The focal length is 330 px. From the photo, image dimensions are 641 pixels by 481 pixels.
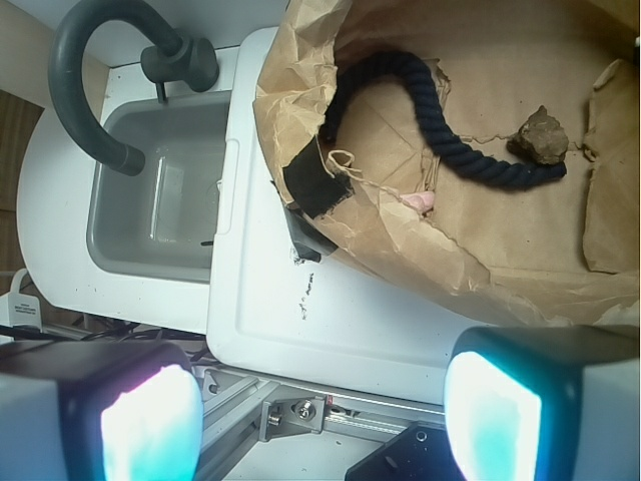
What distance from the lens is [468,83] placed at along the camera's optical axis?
23.7 cm

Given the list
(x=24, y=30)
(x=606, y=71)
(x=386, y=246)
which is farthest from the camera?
(x=24, y=30)

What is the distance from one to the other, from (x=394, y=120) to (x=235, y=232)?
0.156 meters

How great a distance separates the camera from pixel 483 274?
107mm

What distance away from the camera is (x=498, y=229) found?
0.224 meters

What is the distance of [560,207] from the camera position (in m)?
0.213

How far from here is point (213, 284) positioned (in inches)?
11.13

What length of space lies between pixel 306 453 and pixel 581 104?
0.334 metres

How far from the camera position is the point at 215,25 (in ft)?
0.988

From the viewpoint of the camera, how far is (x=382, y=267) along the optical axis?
14.2 cm

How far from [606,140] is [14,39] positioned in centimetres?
53.4

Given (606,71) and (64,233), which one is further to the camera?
(64,233)

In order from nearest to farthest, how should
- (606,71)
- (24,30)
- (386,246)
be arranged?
1. (386,246)
2. (606,71)
3. (24,30)

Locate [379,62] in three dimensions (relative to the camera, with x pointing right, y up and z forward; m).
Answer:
(0.057, 0.139, 0.246)

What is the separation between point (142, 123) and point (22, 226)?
0.217 metres

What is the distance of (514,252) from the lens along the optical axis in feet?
0.721

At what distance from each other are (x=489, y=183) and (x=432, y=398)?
6.11 inches

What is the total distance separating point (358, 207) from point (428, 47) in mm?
191

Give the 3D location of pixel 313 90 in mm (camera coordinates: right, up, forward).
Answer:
(5, 77, 163)

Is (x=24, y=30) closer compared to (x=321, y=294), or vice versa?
(x=321, y=294)

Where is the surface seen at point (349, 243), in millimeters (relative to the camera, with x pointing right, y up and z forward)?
(20, 1, 146)

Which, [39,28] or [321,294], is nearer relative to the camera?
[321,294]

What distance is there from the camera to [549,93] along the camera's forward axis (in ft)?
0.718
